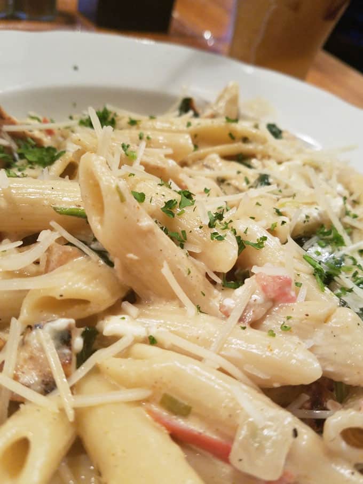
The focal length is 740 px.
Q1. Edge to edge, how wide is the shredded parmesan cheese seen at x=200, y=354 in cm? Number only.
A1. 0.2

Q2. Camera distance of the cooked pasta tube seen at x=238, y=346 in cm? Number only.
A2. 16.9

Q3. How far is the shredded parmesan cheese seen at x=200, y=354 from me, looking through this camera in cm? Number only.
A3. 16.6

